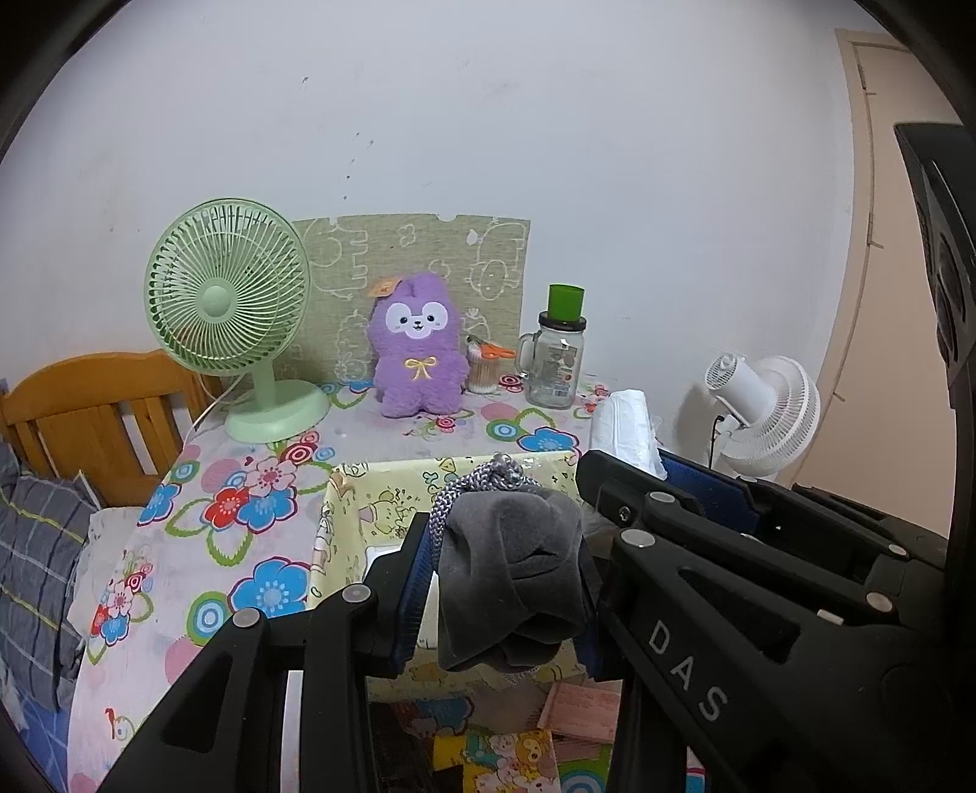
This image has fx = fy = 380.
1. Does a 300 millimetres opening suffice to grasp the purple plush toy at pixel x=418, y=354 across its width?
Yes.
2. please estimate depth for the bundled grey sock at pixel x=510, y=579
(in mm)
Approx. 72 millimetres.
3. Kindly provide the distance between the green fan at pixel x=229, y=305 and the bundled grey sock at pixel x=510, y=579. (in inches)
Approx. 15.9 inches.
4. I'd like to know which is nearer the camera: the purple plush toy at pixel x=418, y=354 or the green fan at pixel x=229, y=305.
The green fan.
